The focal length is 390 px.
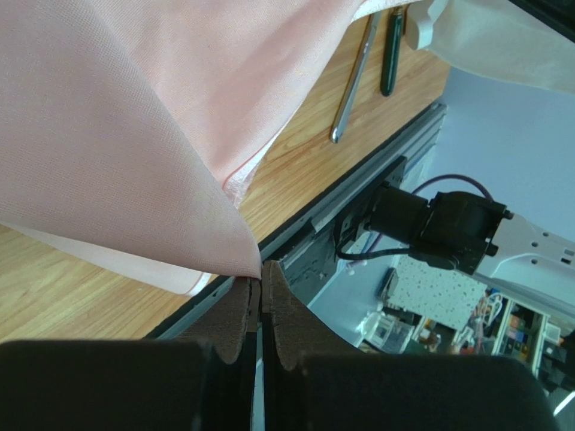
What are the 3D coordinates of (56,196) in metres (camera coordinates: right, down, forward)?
(-0.075, -0.006, 0.120)

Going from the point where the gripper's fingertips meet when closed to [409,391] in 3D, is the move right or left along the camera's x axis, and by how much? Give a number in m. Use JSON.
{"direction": "right", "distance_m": 0.020}

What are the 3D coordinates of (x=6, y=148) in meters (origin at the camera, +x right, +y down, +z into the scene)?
(-0.085, -0.020, 0.112)

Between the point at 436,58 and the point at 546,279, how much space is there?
0.31 meters

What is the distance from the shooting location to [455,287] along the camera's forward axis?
2.44m

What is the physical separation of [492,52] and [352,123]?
0.469ft

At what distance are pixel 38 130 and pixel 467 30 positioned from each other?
1.277 feet

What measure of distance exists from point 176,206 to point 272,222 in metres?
0.18

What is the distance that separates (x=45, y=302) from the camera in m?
0.16

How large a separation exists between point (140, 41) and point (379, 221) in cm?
40.1

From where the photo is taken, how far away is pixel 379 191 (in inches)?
19.48

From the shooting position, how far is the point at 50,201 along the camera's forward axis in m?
0.12

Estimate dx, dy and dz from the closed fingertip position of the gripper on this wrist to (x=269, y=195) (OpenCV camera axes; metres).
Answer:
(-0.003, -0.036, 0.147)

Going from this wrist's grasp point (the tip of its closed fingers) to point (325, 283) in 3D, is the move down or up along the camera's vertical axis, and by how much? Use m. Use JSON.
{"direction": "down", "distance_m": 0.065}

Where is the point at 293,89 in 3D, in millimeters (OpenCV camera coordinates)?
(3, -67, 207)

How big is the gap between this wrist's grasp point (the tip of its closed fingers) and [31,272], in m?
0.09

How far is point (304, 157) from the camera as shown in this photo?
317mm

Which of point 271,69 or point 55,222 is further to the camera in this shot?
point 271,69

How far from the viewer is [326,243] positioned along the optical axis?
17.38 inches

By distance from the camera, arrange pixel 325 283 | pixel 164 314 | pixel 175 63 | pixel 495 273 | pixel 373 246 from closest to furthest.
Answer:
pixel 175 63
pixel 164 314
pixel 495 273
pixel 325 283
pixel 373 246

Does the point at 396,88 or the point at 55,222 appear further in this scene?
the point at 396,88

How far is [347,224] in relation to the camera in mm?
452

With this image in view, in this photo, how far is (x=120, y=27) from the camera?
0.14 meters

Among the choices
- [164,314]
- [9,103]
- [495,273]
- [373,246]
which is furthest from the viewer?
[373,246]

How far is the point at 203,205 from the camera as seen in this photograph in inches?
5.39

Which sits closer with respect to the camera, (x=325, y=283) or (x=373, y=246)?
(x=325, y=283)

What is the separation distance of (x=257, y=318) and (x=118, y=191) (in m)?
0.07
